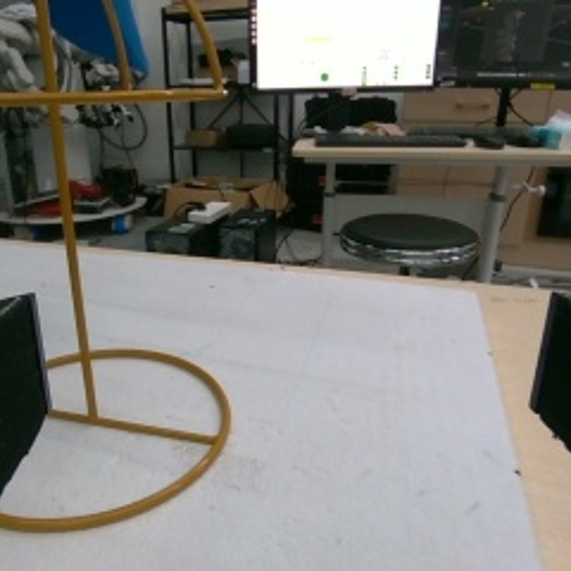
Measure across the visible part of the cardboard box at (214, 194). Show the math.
Physical size ≈ 63.2 cm
Endpoints: (166, 197), (281, 192)
Size in the image = √((281 − 166)² + (197 − 192)²) = 115 px
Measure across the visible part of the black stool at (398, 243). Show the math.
Physical size ≈ 29.5 cm
Endpoints: (341, 243), (477, 243)
Size in the image = 477 − 341 = 136 px
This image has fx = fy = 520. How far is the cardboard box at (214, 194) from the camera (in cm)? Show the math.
Depth = focal length × physical size ÷ size in the image = 520 × 63.2 ÷ 115 = 285.8 cm
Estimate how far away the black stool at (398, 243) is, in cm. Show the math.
Depth = focal length × physical size ÷ size in the image = 520 × 29.5 ÷ 136 = 112.8 cm
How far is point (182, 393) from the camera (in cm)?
32.5
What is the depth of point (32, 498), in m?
0.243
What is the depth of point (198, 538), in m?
0.219
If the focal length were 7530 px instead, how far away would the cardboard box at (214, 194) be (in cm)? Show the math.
Depth = focal length × physical size ÷ size in the image = 7530 × 63.2 ÷ 115 = 4138.2 cm
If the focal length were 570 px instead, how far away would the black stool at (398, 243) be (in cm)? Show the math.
Depth = focal length × physical size ÷ size in the image = 570 × 29.5 ÷ 136 = 123.6 cm
